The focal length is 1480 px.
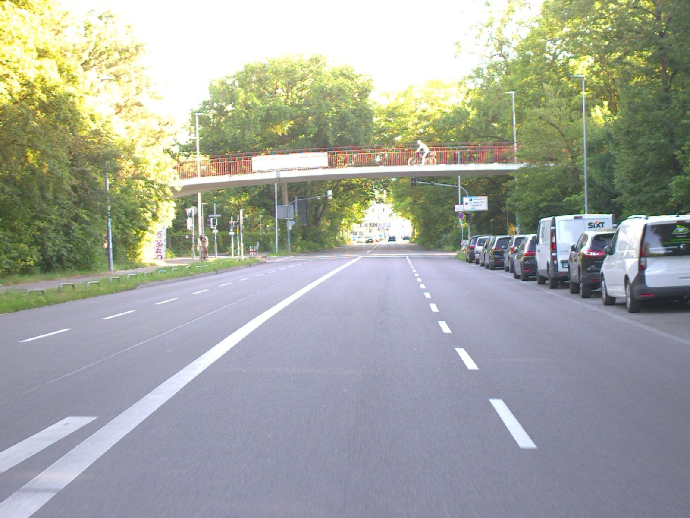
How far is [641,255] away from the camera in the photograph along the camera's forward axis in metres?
27.9

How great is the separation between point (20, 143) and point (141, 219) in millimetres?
26604

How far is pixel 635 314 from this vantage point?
27.1m

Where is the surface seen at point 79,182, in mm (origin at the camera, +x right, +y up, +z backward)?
(-8607, 2458, -47854)

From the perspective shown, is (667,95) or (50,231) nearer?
(667,95)

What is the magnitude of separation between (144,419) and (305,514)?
13.8ft

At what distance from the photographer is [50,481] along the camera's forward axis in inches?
357

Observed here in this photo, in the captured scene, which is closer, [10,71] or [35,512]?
[35,512]

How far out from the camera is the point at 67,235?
54.5 meters

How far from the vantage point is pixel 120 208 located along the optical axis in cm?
6150

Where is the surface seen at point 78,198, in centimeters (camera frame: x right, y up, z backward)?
(-1007, 227, -5579)

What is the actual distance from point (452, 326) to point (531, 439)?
12.8m

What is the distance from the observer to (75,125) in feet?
157

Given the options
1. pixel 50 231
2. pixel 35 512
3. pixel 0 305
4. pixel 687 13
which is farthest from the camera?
pixel 50 231

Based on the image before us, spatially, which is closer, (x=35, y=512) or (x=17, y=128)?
(x=35, y=512)

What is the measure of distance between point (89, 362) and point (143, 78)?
64.1 m

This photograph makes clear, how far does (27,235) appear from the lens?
51.5 m

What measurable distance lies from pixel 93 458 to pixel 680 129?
4169cm

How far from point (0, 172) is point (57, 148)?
3.37m

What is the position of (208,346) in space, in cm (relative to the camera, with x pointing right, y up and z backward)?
(-177, -112, -1911)

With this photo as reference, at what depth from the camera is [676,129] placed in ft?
160

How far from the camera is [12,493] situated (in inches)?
339

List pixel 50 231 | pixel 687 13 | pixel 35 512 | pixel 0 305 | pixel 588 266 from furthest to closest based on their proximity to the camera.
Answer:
pixel 50 231
pixel 687 13
pixel 588 266
pixel 0 305
pixel 35 512
